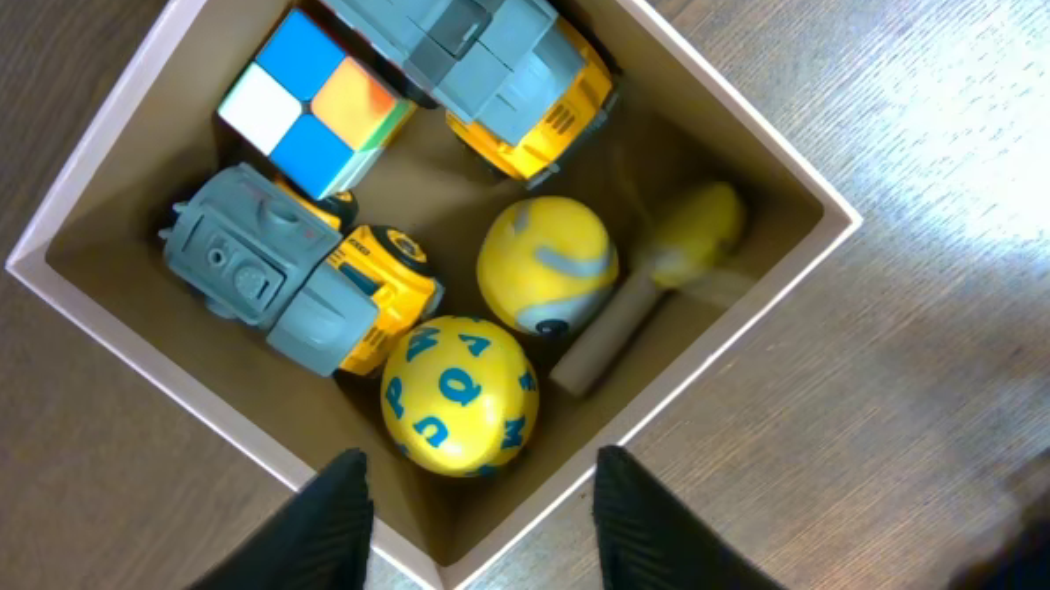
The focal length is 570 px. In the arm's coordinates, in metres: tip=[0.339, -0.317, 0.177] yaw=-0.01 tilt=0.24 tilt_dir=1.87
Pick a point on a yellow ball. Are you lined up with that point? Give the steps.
Yellow ball: pixel (460, 384)
Where the gripper would land: (511, 288)
Gap right in the image ≈ -0.017 m
Gap up in the image ≈ -0.032 m
Image right, in the arm's axes = (cos(yaw), sin(yaw)) = (cos(-0.01), sin(-0.01)) = (1.000, -0.010)
Image up, in the arm's axes = (-sin(yaw), cos(yaw)) = (0.010, 1.000)
Move = gap right * image right + gap up * image up = -0.017 * (1.000, -0.010) + (-0.032) * (0.010, 1.000) = (-0.017, -0.032) m
Target = tip + move = (0.339, -0.317) + (-0.017, -0.032) = (0.322, -0.349) m
Length of the move = sqrt((-0.017)^2 + (-0.032)^2) = 0.036 m
Lined up (within 0.02 m)? 0.036 >= 0.02, so no
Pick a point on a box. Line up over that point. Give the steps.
Box: pixel (668, 152)
Where the gripper would land: (511, 288)
Gap right in the image ≈ 0.067 m
Gap up in the image ≈ 0.052 m
Image right, in the arm's axes = (cos(yaw), sin(yaw)) = (cos(-0.01), sin(-0.01)) = (1.000, -0.010)
Image up, in the arm's axes = (-sin(yaw), cos(yaw)) = (0.010, 1.000)
Move = gap right * image right + gap up * image up = 0.067 * (1.000, -0.010) + 0.052 * (0.010, 1.000) = (0.068, 0.051) m
Target = tip + move = (0.339, -0.317) + (0.068, 0.051) = (0.407, -0.266) m
Length of the move = sqrt(0.068^2 + 0.051^2) = 0.085 m
Lined up to begin with (within 0.02 m)? 0.085 >= 0.02, so no
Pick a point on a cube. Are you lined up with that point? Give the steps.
Cube: pixel (312, 108)
Where the gripper would land: (511, 288)
Gap right in the image ≈ -0.075 m
Gap up in the image ≈ 0.066 m
Image right, in the arm's axes = (cos(yaw), sin(yaw)) = (cos(-0.01), sin(-0.01)) = (1.000, -0.010)
Image up, in the arm's axes = (-sin(yaw), cos(yaw)) = (0.010, 1.000)
Move = gap right * image right + gap up * image up = -0.075 * (1.000, -0.010) + 0.066 * (0.010, 1.000) = (-0.074, 0.067) m
Target = tip + move = (0.339, -0.317) + (-0.074, 0.067) = (0.265, -0.250) m
Length of the move = sqrt((-0.074)^2 + 0.067^2) = 0.100 m
Lined up (within 0.02 m)? 0.100 >= 0.02, so no
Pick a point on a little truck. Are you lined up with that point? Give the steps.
Little truck: pixel (335, 291)
Where the gripper would land: (511, 288)
Gap right in the image ≈ -0.064 m
Gap up in the image ≈ 0.000 m
Image right, in the arm's axes = (cos(yaw), sin(yaw)) = (cos(-0.01), sin(-0.01)) = (1.000, -0.010)
Image up, in the arm's axes = (-sin(yaw), cos(yaw)) = (0.010, 1.000)
Move = gap right * image right + gap up * image up = -0.064 * (1.000, -0.010) + 0.000 * (0.010, 1.000) = (-0.064, 0.001) m
Target = tip + move = (0.339, -0.317) + (-0.064, 0.001) = (0.275, -0.316) m
Length of the move = sqrt((-0.064)^2 + 0.001^2) = 0.064 m
Lined up (within 0.02 m)? 0.064 >= 0.02, so no
